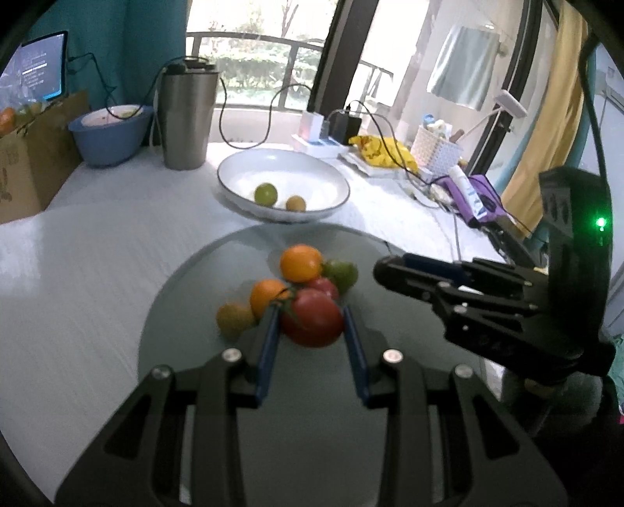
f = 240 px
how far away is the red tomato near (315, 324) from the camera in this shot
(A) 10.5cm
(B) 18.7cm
(A) 10.5cm
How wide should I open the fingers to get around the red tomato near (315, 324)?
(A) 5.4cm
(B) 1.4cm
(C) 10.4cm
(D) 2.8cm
(D) 2.8cm
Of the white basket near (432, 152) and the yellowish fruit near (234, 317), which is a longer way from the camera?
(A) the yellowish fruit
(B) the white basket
(B) the white basket
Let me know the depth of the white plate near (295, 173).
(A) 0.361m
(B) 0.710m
(A) 0.361m
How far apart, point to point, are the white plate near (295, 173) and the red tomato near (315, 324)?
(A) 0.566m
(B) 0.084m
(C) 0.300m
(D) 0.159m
(C) 0.300m
